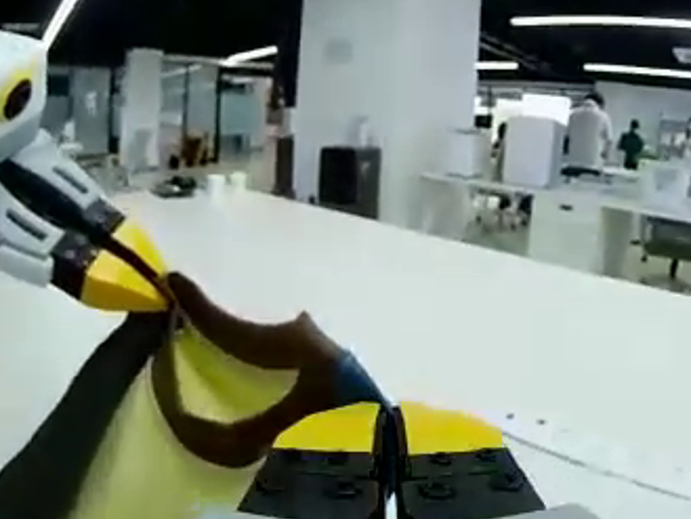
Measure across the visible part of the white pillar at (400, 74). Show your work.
Physical size ≈ 142.1 cm
Edges: (298, 65), (476, 81)
Size in the image = √((476 − 298)² + (81 − 65)²) = 179 px
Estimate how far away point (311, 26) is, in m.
3.284
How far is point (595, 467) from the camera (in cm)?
32.9
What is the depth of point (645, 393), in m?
0.441
